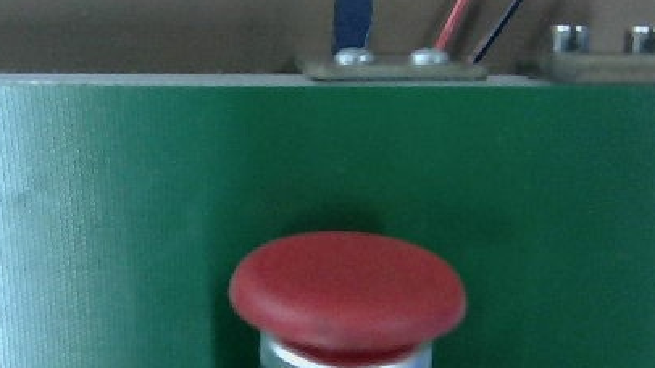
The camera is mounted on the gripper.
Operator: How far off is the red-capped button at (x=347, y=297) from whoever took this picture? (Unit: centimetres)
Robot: 12.9 centimetres.
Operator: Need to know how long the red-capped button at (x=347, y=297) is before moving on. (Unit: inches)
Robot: 1.6 inches.
